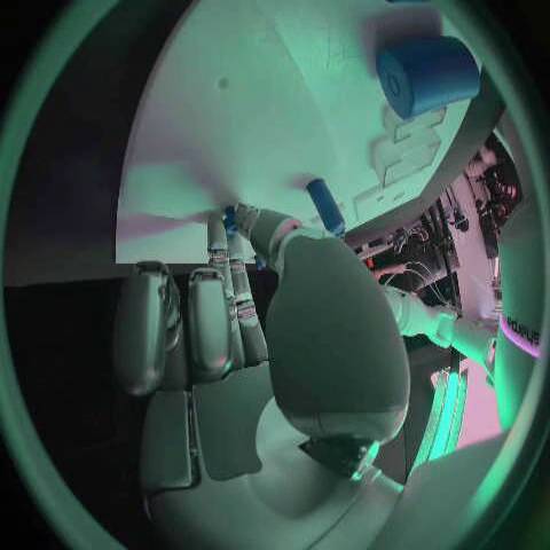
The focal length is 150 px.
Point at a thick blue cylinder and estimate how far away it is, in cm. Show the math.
Location: (331, 217)
Opposite edges: (313, 180), (340, 236)
Span in pixels = sqrt((340 - 313)^2 + (236 - 180)^2) = 62 px
Actual span ≈ 4.7 cm
Distance from the camera = focal length * actual span / span in pixels = 150 * 4.7 / 62 = 11.4 cm
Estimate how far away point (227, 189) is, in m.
0.112
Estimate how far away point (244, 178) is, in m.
0.109
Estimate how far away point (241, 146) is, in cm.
8.3
